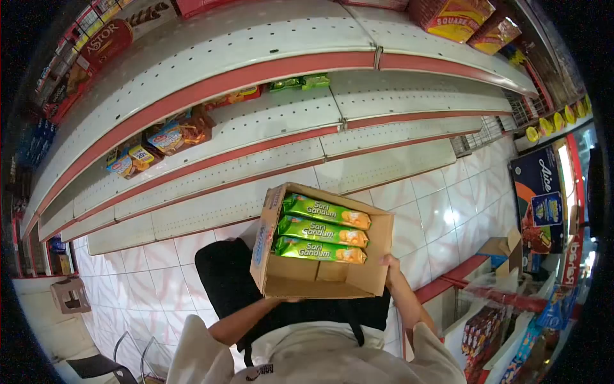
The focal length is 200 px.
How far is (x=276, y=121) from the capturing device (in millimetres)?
366

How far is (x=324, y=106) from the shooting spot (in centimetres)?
37.5

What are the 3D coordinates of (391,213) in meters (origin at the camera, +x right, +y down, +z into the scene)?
(0.194, 0.045, 0.397)

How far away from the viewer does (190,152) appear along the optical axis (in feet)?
1.141

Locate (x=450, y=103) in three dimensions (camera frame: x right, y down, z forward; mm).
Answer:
(412, -252, 389)

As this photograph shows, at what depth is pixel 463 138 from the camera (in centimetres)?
106.5

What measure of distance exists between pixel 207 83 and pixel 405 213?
1.139 meters

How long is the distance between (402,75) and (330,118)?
247mm

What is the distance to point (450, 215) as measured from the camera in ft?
3.525

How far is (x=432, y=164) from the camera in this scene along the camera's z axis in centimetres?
92.1

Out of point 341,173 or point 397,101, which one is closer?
point 397,101

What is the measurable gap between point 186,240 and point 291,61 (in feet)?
3.613

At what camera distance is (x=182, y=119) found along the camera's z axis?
281 mm

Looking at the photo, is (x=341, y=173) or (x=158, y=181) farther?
(x=341, y=173)

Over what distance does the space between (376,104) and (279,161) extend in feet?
1.098

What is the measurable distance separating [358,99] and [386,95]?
76mm

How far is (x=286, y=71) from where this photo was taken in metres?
0.182

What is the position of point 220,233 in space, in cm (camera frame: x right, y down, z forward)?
(-44.0, 21.6, 97.9)

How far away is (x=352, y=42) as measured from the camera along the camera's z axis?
0.564ft

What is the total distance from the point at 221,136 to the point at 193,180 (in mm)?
304
